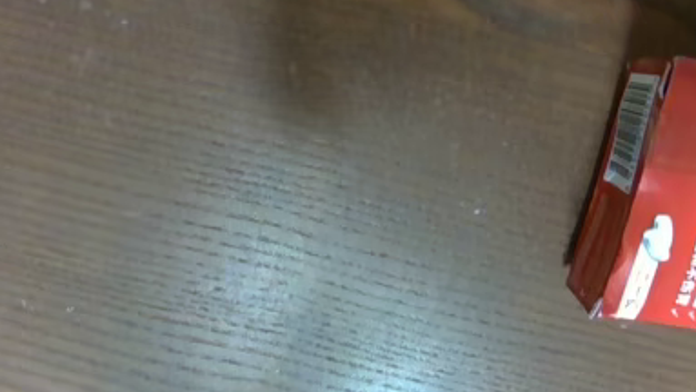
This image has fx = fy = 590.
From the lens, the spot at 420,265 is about 19.1 cm away.
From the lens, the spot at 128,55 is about 18.0 cm away.
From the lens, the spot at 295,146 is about 18.4 cm away.
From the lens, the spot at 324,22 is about 17.5 cm away.
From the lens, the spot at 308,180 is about 18.7 cm away.
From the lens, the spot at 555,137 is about 17.8 cm away.
